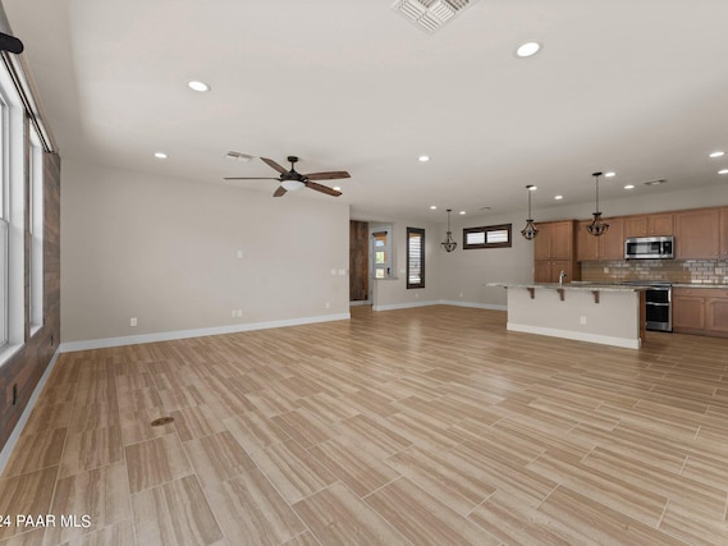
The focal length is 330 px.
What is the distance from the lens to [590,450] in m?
2.08

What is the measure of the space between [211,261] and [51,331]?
2354 millimetres

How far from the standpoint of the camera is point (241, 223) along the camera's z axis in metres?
6.25

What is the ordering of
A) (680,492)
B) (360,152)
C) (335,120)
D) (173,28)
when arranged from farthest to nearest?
(360,152) → (335,120) → (173,28) → (680,492)

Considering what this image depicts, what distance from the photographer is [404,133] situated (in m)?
3.68

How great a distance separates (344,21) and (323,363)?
11.3 feet

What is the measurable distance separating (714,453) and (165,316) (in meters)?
6.58

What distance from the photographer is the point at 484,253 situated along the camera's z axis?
31.8 ft

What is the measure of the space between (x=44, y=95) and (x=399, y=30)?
3172 millimetres

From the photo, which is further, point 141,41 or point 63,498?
point 141,41

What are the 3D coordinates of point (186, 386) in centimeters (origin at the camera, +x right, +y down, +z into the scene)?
(-180, 116, 338)

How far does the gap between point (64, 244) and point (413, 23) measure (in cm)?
542

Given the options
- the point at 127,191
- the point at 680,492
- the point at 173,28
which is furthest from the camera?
the point at 127,191

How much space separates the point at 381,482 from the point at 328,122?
10.5 ft

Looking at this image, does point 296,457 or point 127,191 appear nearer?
point 296,457

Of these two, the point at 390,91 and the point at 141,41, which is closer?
the point at 141,41

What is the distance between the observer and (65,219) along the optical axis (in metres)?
4.76

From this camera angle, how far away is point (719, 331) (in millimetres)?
5342

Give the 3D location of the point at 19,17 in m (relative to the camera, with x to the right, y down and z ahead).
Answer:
(-2.10, -1.56, 2.06)

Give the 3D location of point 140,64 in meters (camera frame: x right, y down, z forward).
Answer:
(-1.66, -1.56, 2.48)

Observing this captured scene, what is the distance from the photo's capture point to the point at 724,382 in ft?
10.7

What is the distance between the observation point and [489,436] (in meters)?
2.28

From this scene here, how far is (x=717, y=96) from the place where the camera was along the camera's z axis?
2760 millimetres
